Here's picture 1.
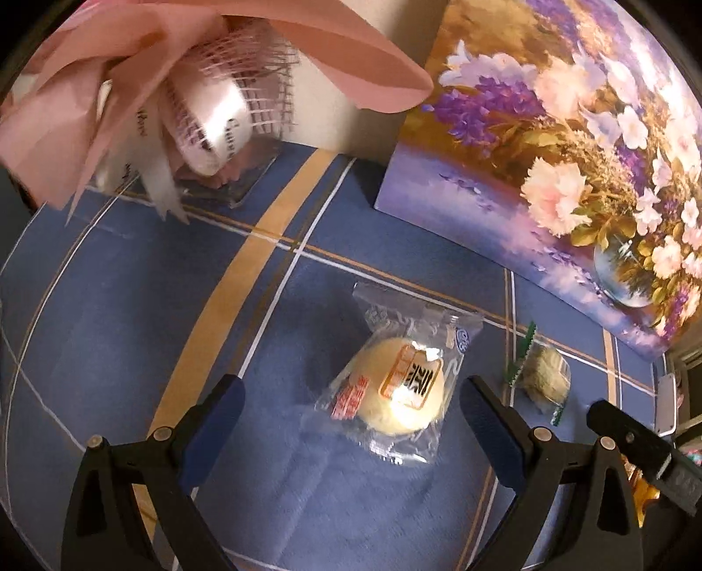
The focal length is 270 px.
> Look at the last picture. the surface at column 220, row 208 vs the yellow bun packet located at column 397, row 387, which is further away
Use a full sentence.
Of the surface at column 220, row 208 and the yellow bun packet located at column 397, row 387, the more distant from the viewpoint is the surface at column 220, row 208.
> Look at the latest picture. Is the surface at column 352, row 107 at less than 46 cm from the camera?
Yep
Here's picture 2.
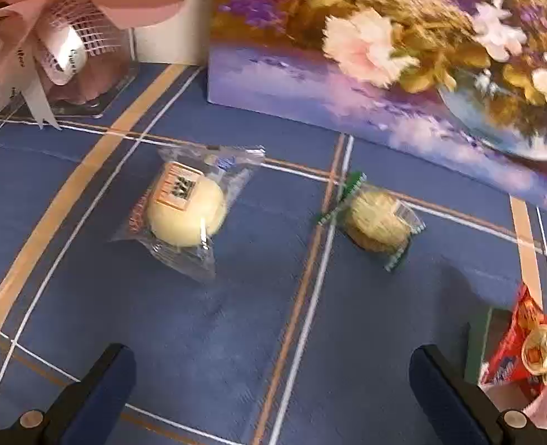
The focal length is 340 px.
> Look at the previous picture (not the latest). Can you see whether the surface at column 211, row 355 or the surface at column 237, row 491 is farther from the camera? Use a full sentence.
Between the surface at column 211, row 355 and the surface at column 237, row 491, the greater distance from the camera belongs to the surface at column 211, row 355.
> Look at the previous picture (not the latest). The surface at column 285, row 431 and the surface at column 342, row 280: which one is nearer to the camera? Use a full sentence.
The nearer to the camera, of the surface at column 285, row 431 and the surface at column 342, row 280, is the surface at column 285, row 431.
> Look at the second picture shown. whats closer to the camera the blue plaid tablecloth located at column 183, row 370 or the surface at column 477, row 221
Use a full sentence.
In the depth comparison of the blue plaid tablecloth located at column 183, row 370 and the surface at column 477, row 221, the closer one is the blue plaid tablecloth located at column 183, row 370.
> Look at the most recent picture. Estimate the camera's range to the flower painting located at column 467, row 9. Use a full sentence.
From the lens, the flower painting located at column 467, row 9 is about 21.8 cm away.
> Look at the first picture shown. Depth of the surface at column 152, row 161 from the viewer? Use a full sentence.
The distance between the lens and the surface at column 152, row 161 is 12.4 cm.
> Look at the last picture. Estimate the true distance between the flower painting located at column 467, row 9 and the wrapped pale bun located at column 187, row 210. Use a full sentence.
The real-world distance between the flower painting located at column 467, row 9 and the wrapped pale bun located at column 187, row 210 is approximately 28.8 cm.
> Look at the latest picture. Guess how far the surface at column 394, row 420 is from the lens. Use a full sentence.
The depth of the surface at column 394, row 420 is 18.5 cm.
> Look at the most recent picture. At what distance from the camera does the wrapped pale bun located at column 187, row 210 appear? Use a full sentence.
The scene depth at the wrapped pale bun located at column 187, row 210 is 22.3 cm.
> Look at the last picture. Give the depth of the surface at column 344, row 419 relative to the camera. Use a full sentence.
The scene depth at the surface at column 344, row 419 is 18.5 cm.
